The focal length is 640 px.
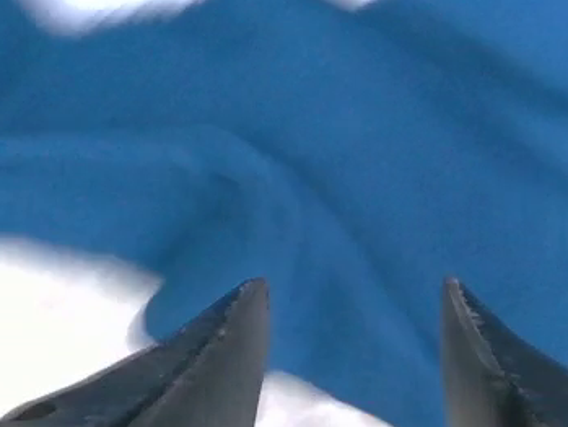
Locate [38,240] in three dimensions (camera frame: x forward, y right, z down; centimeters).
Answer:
(26.4, -9.5, 1.0)

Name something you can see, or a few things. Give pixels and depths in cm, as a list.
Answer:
- t-shirt [378, 154]: 28.5 cm

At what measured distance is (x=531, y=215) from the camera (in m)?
0.31

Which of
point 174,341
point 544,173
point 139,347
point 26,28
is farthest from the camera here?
point 544,173

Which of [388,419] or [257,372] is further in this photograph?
[388,419]

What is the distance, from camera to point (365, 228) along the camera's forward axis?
0.29m

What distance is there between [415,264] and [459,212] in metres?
0.03

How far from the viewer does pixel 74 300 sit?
0.27m

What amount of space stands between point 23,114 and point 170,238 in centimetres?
7.2

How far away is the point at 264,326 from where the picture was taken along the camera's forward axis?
0.15 m

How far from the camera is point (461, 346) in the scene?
108mm

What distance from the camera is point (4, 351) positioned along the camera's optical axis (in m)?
0.27

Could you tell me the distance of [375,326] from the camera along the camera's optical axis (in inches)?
12.13

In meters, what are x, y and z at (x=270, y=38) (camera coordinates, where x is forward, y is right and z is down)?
(0.262, -0.005, -0.071)

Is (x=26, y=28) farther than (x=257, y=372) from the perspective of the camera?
Yes

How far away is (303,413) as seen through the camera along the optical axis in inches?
12.38

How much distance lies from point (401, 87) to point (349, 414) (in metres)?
0.16

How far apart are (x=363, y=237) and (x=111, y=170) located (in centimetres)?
11.2
